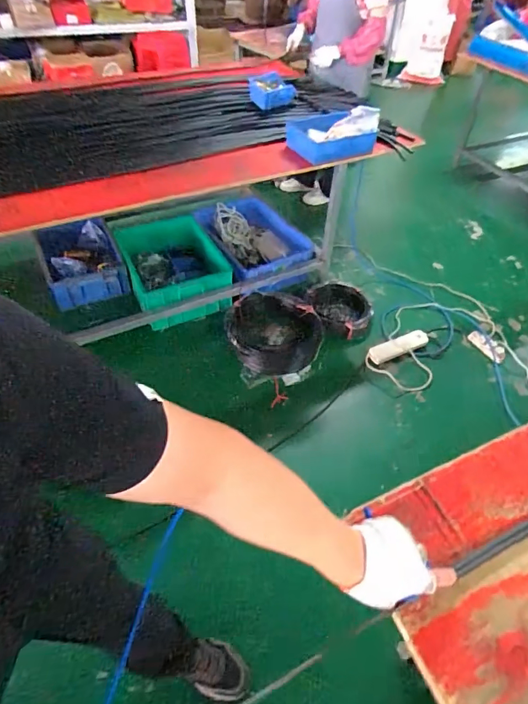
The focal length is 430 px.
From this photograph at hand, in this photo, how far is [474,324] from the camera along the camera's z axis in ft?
6.540

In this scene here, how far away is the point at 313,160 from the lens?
149.7 cm

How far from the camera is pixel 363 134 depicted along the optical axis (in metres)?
1.478

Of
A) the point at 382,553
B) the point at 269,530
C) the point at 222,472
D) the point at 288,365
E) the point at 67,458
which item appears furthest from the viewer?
the point at 288,365

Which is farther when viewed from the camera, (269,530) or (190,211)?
(190,211)

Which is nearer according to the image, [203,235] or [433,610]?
[433,610]

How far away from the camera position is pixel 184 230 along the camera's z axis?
2237 millimetres

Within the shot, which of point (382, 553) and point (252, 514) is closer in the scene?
point (252, 514)

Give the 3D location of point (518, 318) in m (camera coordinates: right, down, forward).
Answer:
(1.223, -0.164, 2.020)

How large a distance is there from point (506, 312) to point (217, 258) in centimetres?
152.5

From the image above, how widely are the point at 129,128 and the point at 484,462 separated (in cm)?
171.4

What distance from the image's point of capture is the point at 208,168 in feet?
4.886

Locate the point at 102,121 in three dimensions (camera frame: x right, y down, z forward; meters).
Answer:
(-0.658, -0.942, 1.727)

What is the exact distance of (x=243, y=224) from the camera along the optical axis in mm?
2278

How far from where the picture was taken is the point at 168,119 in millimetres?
1670

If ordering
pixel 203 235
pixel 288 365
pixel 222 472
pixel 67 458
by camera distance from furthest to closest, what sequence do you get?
pixel 203 235 > pixel 288 365 > pixel 67 458 > pixel 222 472

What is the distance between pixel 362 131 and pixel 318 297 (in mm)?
781

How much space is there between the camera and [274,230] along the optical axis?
226.2 centimetres

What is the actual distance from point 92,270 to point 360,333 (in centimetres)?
124.2

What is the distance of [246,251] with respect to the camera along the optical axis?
2.243 m

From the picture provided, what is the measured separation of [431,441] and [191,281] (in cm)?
119.4

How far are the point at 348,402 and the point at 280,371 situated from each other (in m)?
0.304

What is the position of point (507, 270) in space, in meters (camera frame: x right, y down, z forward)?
(1.359, -0.454, 2.331)
